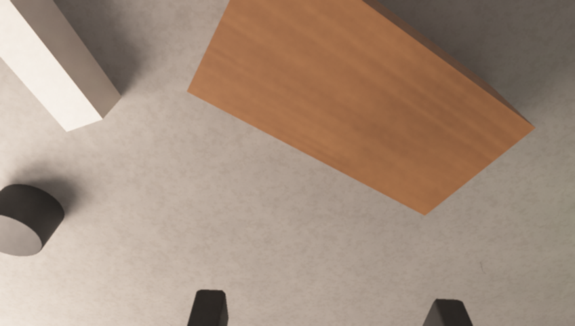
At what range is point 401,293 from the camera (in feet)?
0.816

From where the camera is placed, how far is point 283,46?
0.105 m

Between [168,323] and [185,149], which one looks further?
[168,323]

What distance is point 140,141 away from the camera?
17.0 cm

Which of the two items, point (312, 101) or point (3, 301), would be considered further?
point (3, 301)

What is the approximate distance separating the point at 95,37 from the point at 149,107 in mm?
35

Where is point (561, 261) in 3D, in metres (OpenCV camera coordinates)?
(0.180, 0.065, 0.223)

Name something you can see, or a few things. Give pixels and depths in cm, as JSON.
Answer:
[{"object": "cylinder", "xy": [27, 219], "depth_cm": 17.7}, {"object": "block", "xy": [358, 94], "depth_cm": 11.4}]

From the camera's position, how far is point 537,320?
0.879ft

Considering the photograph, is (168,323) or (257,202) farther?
(168,323)

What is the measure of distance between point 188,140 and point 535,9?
15.7 cm

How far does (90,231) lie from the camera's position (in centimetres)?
21.3

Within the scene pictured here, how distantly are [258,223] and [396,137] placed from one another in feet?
0.361

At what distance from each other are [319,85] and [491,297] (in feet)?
0.763

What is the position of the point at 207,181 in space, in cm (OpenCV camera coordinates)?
(-4.4, 1.0, 18.6)

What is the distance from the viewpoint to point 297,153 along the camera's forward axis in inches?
6.80

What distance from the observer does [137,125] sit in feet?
0.539

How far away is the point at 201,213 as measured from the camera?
20.1cm
